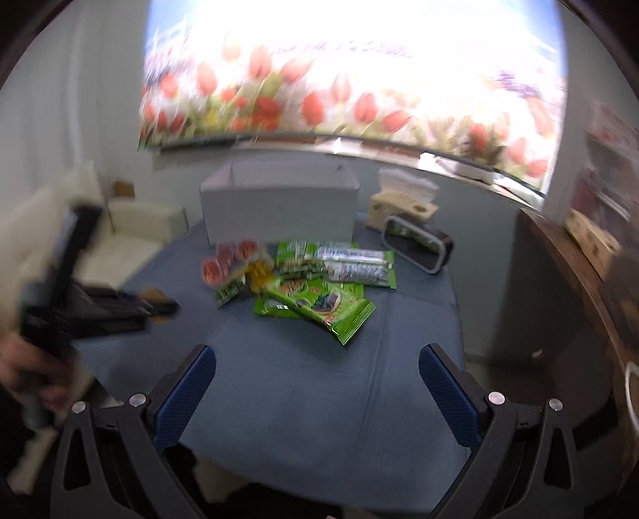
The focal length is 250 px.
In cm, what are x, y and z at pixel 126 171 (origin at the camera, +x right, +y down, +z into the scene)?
(-98.3, -54.5, 91.1)

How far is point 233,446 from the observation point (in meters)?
0.190

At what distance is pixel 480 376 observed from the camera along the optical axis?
2.819ft

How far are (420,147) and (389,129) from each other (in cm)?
9.7

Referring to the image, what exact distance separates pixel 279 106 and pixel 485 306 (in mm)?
953

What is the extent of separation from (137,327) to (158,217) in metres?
0.938

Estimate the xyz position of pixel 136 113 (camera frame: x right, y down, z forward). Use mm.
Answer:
(-809, -735, 698)

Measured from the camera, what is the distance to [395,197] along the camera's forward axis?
49.1 centimetres

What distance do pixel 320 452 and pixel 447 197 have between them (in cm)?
67.4

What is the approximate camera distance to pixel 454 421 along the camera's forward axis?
7.1 cm

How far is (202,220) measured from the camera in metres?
0.544

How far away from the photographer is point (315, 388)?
249mm

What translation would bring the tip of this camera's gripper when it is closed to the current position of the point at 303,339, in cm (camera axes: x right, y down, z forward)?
(-1.6, 4.3, 17.3)

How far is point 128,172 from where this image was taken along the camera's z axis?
911 millimetres

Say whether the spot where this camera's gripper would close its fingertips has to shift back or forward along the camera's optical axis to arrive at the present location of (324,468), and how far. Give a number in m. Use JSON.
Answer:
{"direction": "forward", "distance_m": 0.050}

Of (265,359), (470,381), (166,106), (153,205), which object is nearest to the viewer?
(470,381)

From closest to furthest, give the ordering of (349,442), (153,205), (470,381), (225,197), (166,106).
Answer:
1. (470,381)
2. (349,442)
3. (225,197)
4. (166,106)
5. (153,205)

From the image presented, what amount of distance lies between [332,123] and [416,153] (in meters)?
0.326

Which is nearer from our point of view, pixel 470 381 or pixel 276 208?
pixel 470 381

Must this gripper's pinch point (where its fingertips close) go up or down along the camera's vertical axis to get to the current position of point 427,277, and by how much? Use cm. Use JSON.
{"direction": "up", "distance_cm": 3.3}

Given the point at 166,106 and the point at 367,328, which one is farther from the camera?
the point at 166,106

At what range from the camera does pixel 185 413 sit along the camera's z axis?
76 millimetres

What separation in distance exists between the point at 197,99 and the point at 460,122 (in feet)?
2.611

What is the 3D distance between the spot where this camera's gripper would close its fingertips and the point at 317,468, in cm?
15.3

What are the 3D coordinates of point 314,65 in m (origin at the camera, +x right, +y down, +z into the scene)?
(-0.003, -0.554, 0.471)

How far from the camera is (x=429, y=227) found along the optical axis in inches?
16.45

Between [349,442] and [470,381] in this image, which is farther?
[349,442]
